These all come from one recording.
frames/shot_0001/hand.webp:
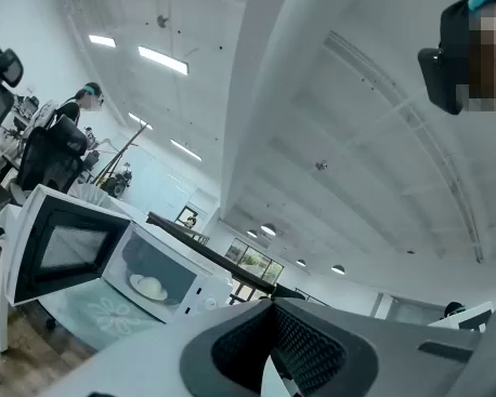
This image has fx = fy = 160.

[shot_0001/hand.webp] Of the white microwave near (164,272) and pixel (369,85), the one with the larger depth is pixel (369,85).
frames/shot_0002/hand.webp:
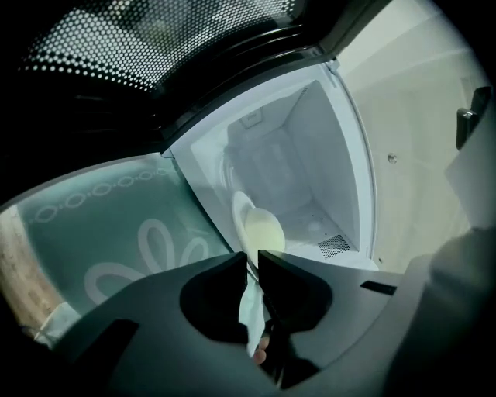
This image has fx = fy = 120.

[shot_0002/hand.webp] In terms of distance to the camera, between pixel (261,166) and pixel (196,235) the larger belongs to pixel (261,166).
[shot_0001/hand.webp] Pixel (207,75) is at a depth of 298cm.
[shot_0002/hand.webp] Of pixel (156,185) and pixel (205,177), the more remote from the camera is pixel (205,177).
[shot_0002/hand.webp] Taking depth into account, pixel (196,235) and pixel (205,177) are 8cm apart.
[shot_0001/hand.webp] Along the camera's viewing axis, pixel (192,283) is 51cm out.
